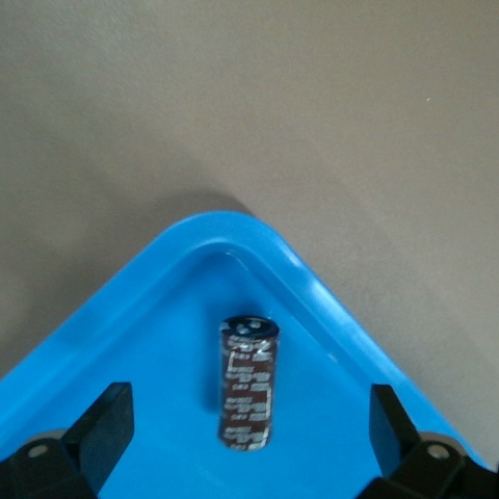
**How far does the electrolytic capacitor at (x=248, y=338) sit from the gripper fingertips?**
0.032 m

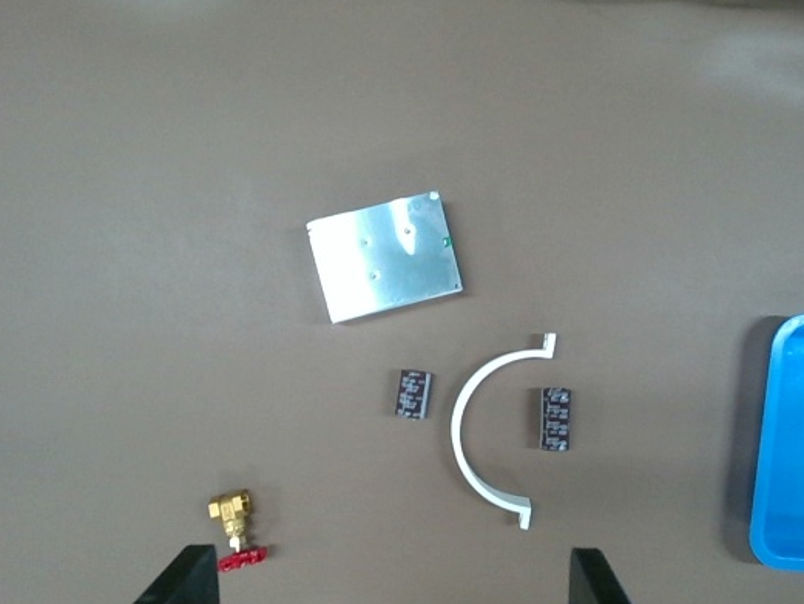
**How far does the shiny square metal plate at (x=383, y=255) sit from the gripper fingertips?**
0.439 m

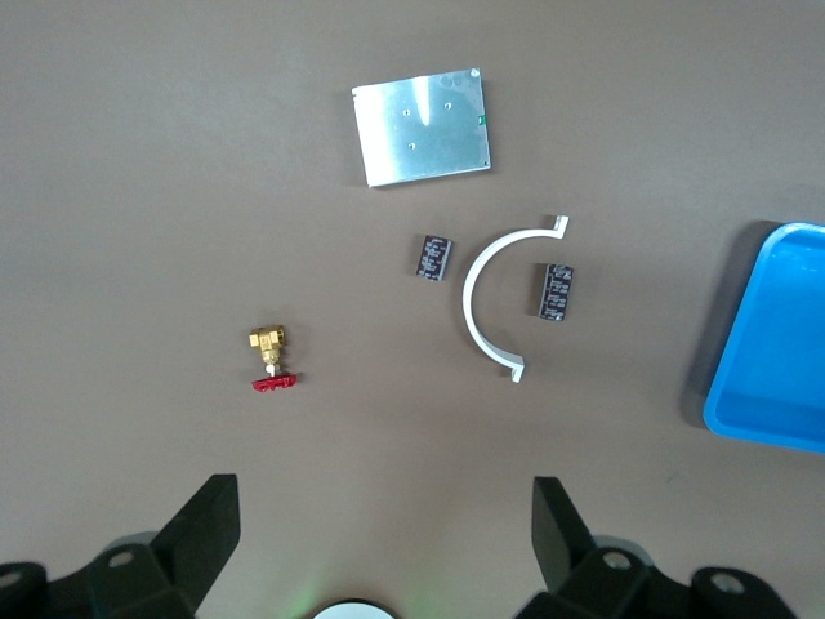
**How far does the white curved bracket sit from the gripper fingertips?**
0.441 m

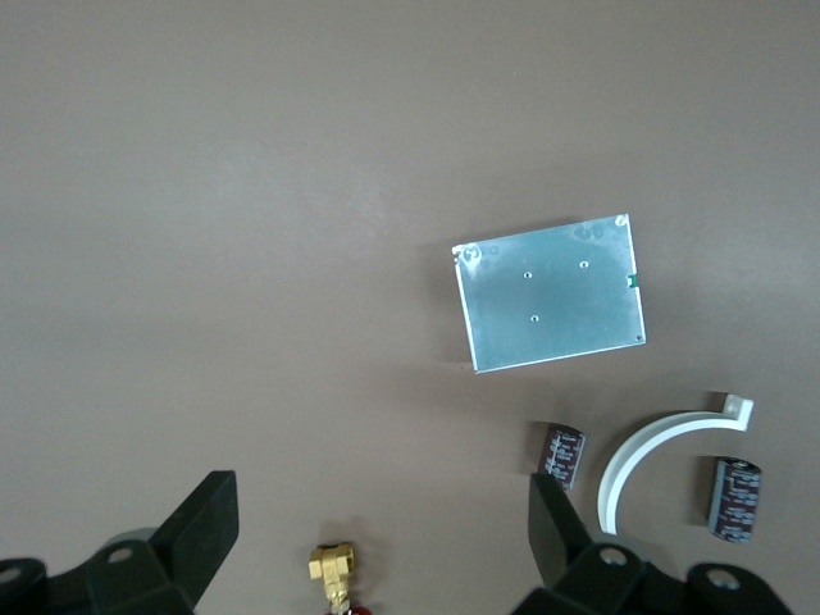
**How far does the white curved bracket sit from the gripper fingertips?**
0.350 m

